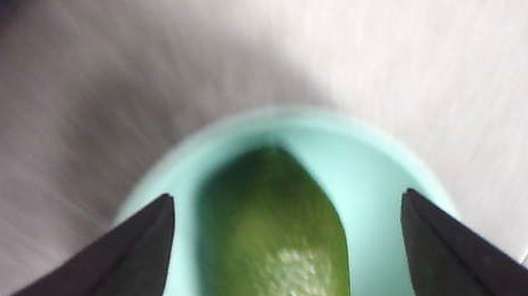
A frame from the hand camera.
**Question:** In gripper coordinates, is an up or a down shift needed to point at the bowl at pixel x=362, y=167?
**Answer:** down

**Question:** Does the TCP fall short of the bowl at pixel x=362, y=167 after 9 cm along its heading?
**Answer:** no

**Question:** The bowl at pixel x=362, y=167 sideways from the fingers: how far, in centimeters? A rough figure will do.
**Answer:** right by 3 cm

